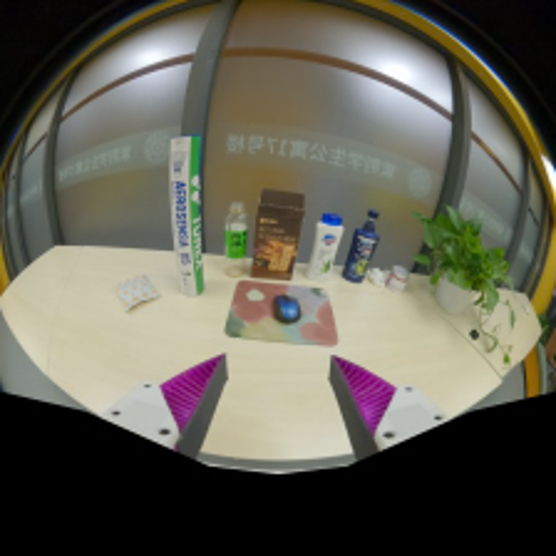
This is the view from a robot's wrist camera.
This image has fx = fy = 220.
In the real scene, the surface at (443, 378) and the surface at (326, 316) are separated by 36.9 centimeters, point to point.
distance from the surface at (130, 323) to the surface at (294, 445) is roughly 43.9 centimeters
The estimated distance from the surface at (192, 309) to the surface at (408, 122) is 94.2 centimeters.
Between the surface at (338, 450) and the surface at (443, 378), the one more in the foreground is the surface at (338, 450).
